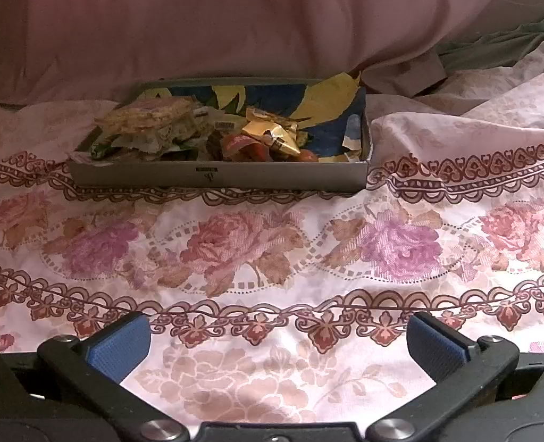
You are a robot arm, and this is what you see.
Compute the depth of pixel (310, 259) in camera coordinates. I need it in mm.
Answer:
352 millimetres
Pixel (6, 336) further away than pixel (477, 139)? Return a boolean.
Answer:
false
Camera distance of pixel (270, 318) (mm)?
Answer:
294 millimetres
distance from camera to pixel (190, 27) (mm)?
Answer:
665 millimetres
